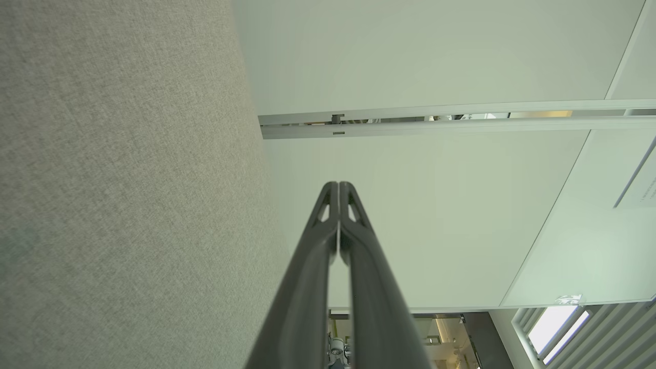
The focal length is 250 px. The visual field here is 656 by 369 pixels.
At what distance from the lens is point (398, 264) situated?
1065mm

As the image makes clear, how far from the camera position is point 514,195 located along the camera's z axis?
2.738ft

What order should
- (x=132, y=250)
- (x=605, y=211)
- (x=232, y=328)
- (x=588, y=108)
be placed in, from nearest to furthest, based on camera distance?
(x=132, y=250)
(x=232, y=328)
(x=588, y=108)
(x=605, y=211)

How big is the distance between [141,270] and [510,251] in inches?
47.53

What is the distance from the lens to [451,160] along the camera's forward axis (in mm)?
777

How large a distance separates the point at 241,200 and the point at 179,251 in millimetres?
117

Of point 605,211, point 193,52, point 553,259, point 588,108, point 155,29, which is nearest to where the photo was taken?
point 155,29

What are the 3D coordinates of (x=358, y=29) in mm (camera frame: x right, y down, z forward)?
(73, -356, 600)

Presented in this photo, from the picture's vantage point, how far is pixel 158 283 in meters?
0.183

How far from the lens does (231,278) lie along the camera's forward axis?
0.931 ft

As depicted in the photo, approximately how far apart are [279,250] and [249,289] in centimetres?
13.9

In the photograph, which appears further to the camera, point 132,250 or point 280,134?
point 280,134

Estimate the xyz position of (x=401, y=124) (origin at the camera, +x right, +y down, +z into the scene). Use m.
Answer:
(0.211, -0.153, 0.728)

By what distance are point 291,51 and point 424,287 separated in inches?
43.76

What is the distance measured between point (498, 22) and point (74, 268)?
2.648 ft

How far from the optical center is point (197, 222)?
0.228m

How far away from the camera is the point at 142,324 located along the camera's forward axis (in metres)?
0.167

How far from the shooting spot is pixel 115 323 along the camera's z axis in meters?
0.149

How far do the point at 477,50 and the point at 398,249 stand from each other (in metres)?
0.739

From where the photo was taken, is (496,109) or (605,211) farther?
(605,211)

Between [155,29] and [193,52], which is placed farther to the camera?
[193,52]

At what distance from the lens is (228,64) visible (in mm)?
306

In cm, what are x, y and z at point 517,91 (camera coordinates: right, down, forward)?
(50.4, -22.6, 65.2)
